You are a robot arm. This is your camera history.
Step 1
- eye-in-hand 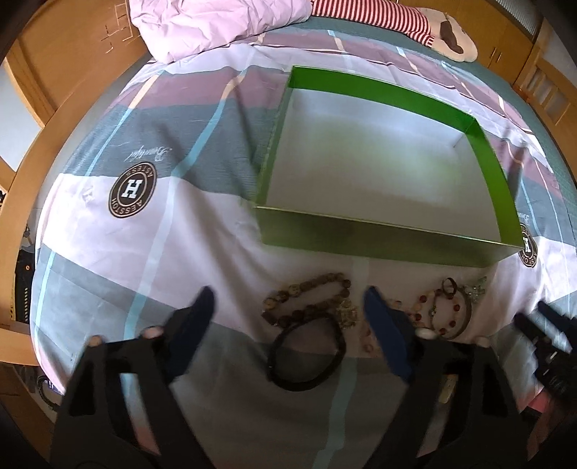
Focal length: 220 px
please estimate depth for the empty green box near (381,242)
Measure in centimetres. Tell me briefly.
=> 16.3 centimeters from the camera.
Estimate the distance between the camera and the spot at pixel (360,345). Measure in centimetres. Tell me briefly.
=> The depth is 17.3 centimeters.
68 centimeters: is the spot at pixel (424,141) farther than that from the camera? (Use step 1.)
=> Nope
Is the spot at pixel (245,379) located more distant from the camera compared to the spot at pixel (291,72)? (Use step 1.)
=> Nope
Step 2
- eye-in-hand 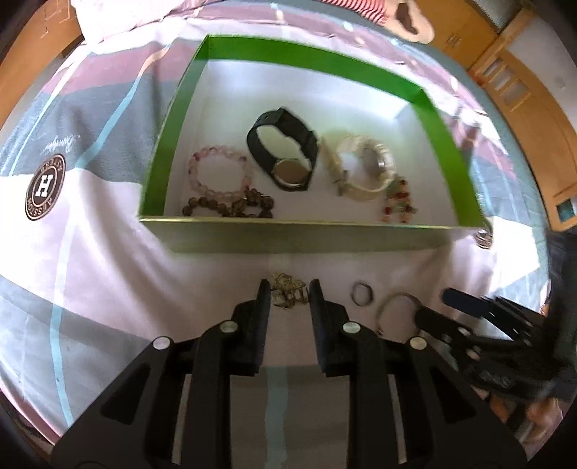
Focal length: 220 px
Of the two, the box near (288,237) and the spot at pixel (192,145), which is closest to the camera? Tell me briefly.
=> I'd say the box near (288,237).
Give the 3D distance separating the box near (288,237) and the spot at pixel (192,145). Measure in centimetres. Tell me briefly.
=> It comes to 13.6 centimeters.
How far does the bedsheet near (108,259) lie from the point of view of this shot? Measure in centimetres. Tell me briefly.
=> Somewhere near 13.6 centimeters.
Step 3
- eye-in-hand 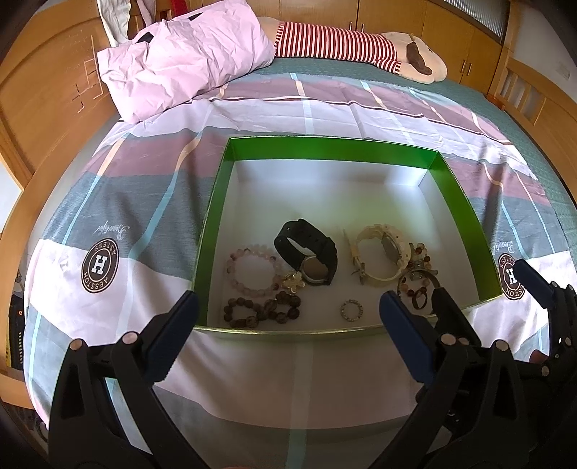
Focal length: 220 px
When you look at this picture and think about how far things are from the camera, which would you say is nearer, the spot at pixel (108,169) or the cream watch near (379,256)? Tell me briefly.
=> The closer one is the cream watch near (379,256).
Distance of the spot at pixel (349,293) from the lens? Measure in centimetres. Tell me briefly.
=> Its depth is about 21.5 centimeters.
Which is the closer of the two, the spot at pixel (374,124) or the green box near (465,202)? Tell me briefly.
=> The green box near (465,202) is closest.
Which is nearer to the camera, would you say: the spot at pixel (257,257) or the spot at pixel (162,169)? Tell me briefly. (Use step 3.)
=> The nearer one is the spot at pixel (257,257).
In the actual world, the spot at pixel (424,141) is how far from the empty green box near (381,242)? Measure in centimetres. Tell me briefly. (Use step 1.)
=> Estimated: 22.7 centimeters.
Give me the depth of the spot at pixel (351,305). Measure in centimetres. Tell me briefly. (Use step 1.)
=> 18.7 centimeters from the camera.
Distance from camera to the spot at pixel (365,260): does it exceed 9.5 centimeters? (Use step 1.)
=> Yep
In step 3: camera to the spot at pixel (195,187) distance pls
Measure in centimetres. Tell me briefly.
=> Maybe 29.3 centimeters.
